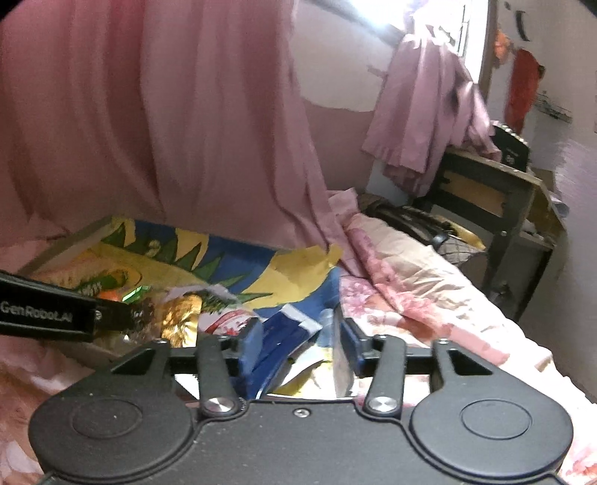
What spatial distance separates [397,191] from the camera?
0.802 metres

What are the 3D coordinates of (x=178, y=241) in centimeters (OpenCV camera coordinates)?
(-17.7, -2.3, 37.7)

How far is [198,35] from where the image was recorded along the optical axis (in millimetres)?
337

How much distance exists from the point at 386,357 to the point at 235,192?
0.454 metres

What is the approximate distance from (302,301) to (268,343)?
0.137m

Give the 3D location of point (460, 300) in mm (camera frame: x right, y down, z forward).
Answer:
(216, 57, 331)

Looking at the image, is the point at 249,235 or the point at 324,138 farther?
the point at 324,138

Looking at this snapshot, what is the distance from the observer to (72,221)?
339 mm

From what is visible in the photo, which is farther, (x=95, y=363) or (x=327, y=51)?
(x=327, y=51)

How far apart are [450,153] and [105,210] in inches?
33.99

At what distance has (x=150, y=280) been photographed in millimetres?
301

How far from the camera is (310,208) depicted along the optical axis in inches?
19.73

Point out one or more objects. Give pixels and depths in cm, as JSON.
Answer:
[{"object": "dark blue flat packet", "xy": [278, 340], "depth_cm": 21.3}]

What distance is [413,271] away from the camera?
0.390 metres

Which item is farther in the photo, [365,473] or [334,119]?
[334,119]

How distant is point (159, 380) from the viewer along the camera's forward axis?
0.202 feet

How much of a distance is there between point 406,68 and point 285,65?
1.415ft

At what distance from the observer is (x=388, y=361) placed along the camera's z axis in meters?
0.078
